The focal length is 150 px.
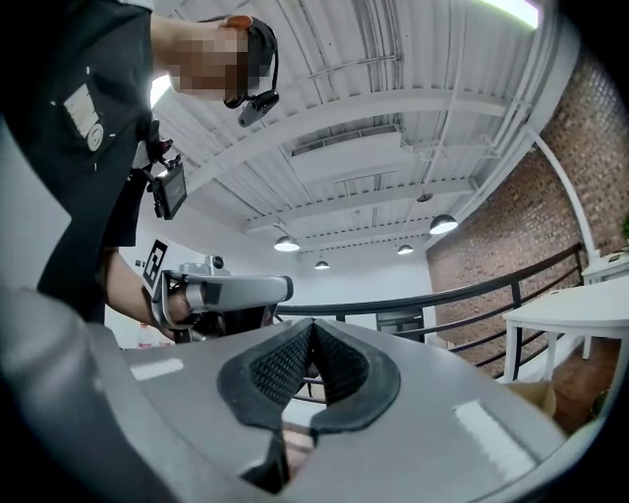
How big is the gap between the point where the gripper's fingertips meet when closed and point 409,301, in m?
0.976

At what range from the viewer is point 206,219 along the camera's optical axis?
9.796 ft

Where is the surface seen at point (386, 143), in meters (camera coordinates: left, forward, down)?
(-0.913, 1.556, -1.346)

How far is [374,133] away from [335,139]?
51.0 centimetres

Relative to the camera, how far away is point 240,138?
5.515 ft

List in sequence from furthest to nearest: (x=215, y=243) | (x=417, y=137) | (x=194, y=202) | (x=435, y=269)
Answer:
(x=435, y=269) > (x=215, y=243) > (x=194, y=202) > (x=417, y=137)

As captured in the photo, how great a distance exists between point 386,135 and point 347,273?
201.98 inches

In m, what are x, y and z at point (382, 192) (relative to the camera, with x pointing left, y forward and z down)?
(-1.397, 2.804, -1.187)

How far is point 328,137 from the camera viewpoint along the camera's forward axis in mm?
1771

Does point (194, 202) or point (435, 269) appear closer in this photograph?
point (194, 202)

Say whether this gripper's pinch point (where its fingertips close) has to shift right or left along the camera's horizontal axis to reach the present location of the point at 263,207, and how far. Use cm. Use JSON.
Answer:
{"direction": "left", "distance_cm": 123.0}

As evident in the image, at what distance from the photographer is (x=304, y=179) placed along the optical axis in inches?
85.94

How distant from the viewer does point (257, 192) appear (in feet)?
9.468

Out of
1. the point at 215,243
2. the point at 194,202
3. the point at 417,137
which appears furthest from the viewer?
the point at 215,243

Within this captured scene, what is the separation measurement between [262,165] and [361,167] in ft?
5.225

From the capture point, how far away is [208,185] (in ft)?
8.015

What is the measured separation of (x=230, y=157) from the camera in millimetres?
1719

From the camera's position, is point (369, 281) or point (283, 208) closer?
point (283, 208)

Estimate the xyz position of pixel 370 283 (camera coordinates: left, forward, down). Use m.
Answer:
(-2.174, 5.605, 1.335)

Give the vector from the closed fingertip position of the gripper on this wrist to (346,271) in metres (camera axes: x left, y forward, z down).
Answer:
(-1.301, 5.890, 0.851)

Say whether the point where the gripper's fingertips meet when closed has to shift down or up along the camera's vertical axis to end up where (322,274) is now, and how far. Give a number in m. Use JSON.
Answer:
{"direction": "down", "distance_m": 1.008}

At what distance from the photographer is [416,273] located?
16.898 feet

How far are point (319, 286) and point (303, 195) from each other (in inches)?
161.21

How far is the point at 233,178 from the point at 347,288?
5.280 m

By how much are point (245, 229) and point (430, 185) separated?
4615mm

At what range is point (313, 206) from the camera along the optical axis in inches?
130.99

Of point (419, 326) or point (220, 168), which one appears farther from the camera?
point (419, 326)
